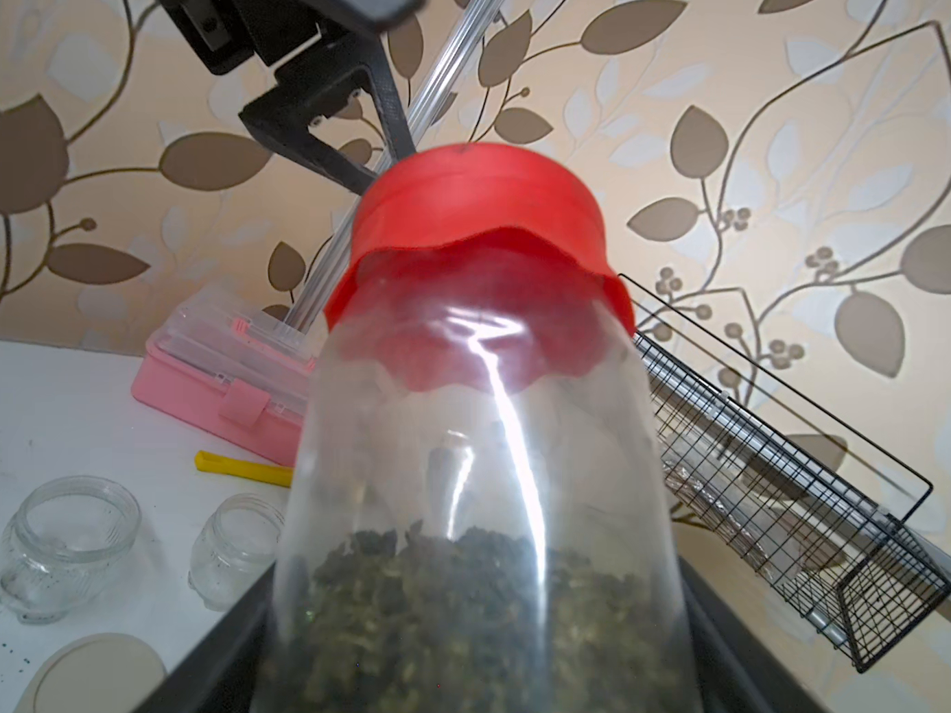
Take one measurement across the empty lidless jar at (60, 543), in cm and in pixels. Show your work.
Physical span ≈ 8.8 cm
Edges: (21, 504), (106, 588)
Span in the image = √((106 - 21)² + (588 - 504)²) = 120 px
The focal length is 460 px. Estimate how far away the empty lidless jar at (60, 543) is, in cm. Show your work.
Distance from the camera = focal length × physical span / span in the image = 460 × 8.8 / 120 = 33.7 cm
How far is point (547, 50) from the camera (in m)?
0.79
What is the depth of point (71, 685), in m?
0.32
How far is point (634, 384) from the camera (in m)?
0.09
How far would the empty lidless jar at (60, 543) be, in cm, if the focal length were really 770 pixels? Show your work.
Distance from the camera = focal length × physical span / span in the image = 770 × 8.8 / 120 = 56.5 cm
